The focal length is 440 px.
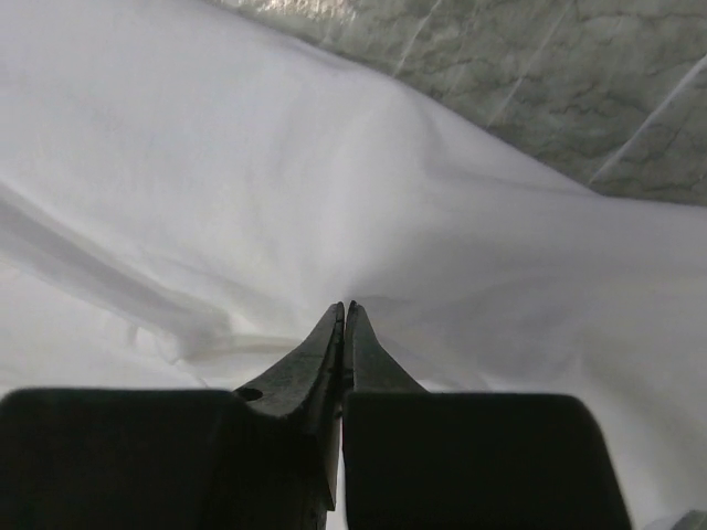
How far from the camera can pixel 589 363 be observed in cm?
16.0

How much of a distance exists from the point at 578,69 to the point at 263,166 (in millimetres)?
104

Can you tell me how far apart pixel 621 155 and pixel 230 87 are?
0.13 meters

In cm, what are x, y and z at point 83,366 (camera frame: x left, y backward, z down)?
(12.1, -18.6, 4.5)

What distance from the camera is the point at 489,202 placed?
141mm

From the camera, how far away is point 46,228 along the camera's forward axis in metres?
0.16

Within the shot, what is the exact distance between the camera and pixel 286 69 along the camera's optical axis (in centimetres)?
13.6

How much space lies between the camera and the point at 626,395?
16.2cm

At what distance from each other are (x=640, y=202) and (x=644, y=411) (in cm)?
8.4

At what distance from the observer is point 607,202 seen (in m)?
0.14

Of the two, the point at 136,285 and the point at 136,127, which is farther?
the point at 136,285

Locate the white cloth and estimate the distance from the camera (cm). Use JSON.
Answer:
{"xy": [277, 165], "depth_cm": 14.8}

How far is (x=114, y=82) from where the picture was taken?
5.63 inches

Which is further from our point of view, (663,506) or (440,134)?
(663,506)

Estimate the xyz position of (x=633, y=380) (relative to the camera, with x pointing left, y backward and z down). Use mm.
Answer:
(-101, -160, 44)

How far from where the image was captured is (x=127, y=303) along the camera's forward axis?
0.555ft

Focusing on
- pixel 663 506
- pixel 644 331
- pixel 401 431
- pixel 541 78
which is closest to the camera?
pixel 401 431

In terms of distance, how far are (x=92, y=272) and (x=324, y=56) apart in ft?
0.39
